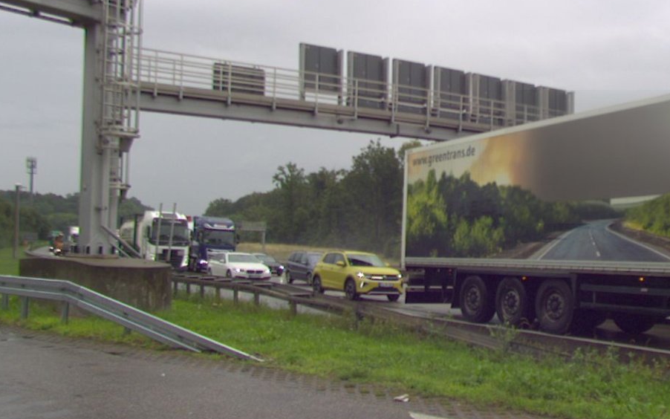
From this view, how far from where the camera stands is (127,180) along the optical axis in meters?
22.3

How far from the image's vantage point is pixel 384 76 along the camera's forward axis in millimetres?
28017

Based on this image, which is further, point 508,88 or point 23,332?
point 508,88

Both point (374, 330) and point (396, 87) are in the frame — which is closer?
point (374, 330)

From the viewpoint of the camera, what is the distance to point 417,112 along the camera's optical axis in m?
28.7

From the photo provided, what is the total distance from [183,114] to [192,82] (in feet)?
4.57

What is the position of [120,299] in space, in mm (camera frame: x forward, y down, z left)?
(14117, 1587, 3811)

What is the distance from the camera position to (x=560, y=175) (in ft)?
43.8

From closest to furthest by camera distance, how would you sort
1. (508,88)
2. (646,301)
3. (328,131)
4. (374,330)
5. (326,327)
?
(374,330) < (326,327) < (646,301) < (328,131) < (508,88)

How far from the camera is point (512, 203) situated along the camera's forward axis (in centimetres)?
1463

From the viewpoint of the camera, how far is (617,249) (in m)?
12.0

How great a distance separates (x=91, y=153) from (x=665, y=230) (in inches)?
438

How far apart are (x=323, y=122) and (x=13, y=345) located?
1664 cm

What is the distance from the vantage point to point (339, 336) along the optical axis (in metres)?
11.5

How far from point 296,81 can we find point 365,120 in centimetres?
294

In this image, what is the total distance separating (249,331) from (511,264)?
5.55 metres

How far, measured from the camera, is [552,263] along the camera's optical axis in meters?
13.5

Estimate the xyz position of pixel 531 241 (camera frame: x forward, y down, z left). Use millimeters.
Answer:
(14040, 602, -3835)

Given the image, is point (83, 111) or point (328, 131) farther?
point (328, 131)

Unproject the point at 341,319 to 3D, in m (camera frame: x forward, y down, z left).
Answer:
(13.08, 1.86, -0.14)

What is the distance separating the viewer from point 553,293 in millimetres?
13489

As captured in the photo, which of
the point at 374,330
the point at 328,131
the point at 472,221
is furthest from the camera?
the point at 328,131

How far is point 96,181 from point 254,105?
966cm
